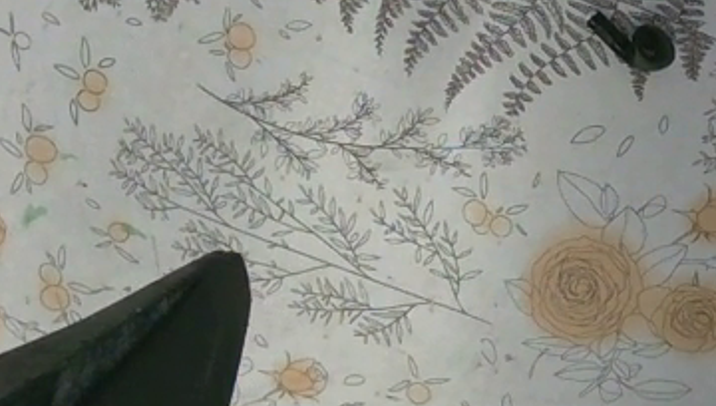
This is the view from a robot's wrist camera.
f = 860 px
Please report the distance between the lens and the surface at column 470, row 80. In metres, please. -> Roughly 0.298 m.
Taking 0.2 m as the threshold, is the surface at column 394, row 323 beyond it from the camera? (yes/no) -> Yes.
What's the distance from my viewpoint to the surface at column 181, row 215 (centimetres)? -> 34.3 cm.
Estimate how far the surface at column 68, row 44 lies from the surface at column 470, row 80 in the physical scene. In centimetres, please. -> roughly 15.1 cm
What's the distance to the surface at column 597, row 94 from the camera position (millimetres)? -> I'd estimate 287 mm.
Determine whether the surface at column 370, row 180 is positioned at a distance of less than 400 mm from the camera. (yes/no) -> Yes.
